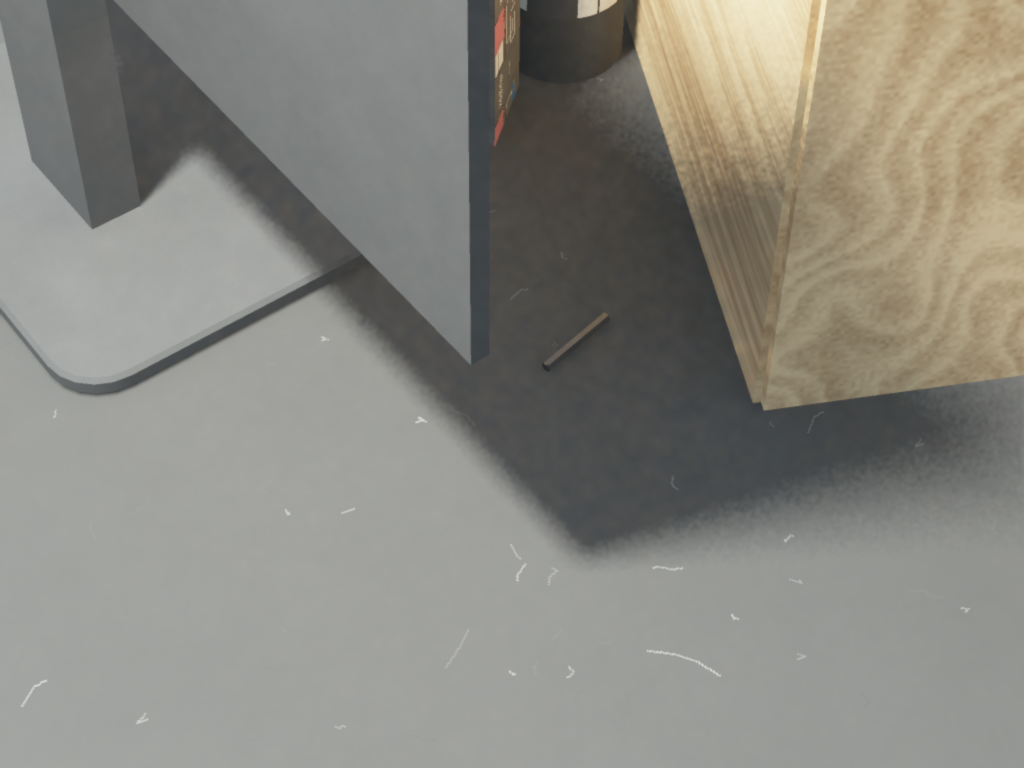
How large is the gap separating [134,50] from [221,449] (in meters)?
0.245

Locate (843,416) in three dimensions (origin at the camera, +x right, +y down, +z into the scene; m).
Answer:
(0.139, 0.014, 0.899)

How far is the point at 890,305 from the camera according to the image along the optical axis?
0.863 metres

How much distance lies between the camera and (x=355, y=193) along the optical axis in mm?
756

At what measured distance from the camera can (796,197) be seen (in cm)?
80.5

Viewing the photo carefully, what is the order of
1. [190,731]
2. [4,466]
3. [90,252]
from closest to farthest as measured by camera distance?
[190,731] < [4,466] < [90,252]

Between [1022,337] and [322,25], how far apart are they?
0.346 m

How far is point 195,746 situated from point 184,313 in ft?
0.685

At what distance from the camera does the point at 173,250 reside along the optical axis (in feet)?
3.098

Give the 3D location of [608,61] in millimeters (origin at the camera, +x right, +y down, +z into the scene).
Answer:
(47, -156, 1035)

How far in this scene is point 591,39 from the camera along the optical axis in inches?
39.98

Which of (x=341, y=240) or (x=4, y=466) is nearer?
(x=4, y=466)

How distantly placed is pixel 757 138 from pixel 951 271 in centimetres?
9.6

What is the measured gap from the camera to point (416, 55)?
2.181 ft

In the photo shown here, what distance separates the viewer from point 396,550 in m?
0.852

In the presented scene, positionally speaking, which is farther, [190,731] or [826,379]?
[826,379]

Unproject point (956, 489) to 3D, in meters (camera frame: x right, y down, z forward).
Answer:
(0.181, 0.043, 0.874)

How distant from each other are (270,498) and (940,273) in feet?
0.931

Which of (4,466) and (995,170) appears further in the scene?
(4,466)

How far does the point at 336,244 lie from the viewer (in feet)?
3.109

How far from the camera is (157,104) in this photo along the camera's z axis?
1.006 m

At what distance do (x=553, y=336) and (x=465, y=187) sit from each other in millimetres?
252

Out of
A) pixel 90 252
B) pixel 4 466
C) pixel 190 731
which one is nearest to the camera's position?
pixel 190 731
